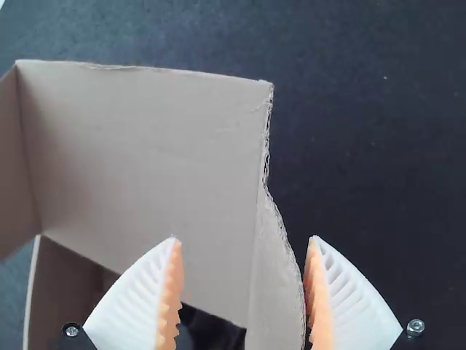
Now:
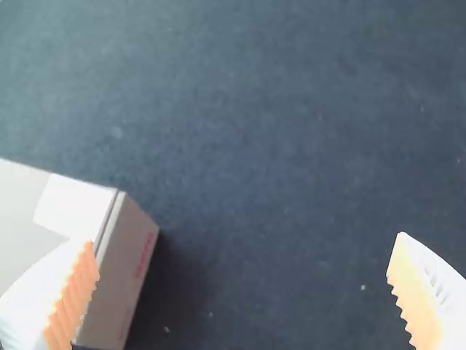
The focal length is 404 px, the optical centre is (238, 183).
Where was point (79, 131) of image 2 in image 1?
hidden
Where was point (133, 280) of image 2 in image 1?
out of view
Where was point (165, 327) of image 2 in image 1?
out of view
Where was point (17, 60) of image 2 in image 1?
[59, 26]
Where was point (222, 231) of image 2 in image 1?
hidden
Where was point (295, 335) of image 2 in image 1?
out of view
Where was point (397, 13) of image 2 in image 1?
out of view
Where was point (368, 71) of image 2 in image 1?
out of view
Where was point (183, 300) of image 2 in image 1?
out of view
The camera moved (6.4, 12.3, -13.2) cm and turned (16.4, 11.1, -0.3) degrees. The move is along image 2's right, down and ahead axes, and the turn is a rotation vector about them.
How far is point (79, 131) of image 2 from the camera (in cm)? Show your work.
Same point in image 1: hidden, so can't triangulate
Depth ≈ 44.6 cm
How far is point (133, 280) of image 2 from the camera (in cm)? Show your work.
Same point in image 1: out of view, so can't triangulate
Depth ≈ 33.9 cm
